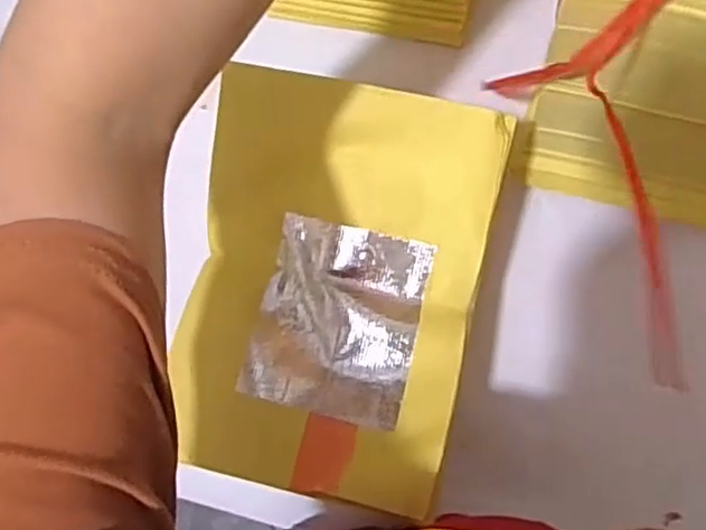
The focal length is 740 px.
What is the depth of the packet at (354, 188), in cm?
39.8
